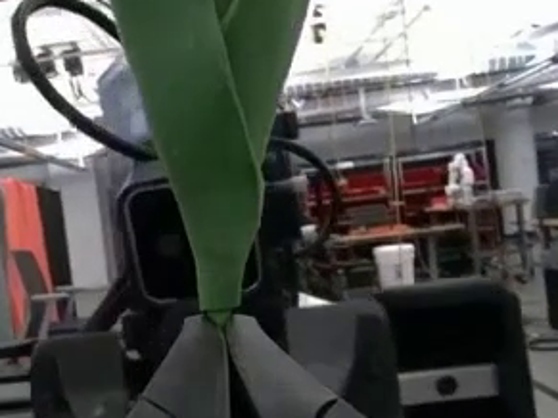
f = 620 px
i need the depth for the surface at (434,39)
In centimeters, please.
The surface at (434,39) lies at roughly 498.4 cm from the camera.

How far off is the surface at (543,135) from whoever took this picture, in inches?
The estimated depth of the surface at (543,135) from the camera is 210.1 in.

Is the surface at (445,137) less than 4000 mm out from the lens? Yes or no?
No

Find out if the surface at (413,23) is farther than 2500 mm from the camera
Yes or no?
Yes

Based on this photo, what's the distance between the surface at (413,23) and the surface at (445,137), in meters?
The vector from the surface at (413,23) to the surface at (445,137) has a length of 0.903 m.

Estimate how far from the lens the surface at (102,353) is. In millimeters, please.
From the lens, the surface at (102,353) is about 177 mm away.

